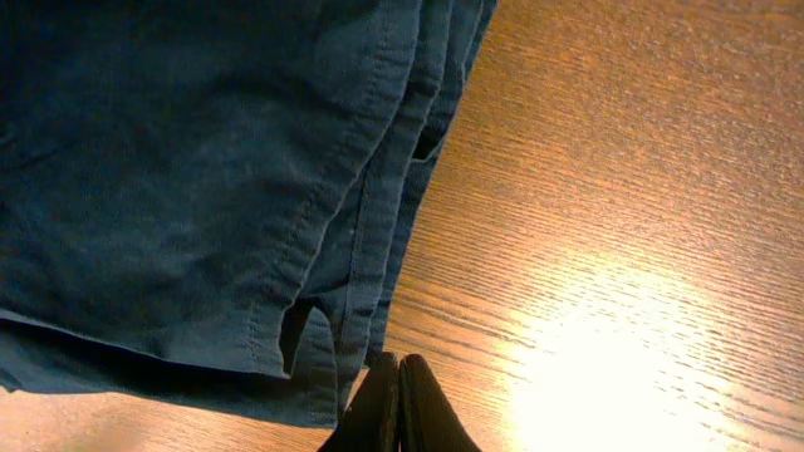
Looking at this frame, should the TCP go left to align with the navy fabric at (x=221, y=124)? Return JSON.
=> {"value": true}
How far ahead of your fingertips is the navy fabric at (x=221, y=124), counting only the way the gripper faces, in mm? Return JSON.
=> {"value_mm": 71}
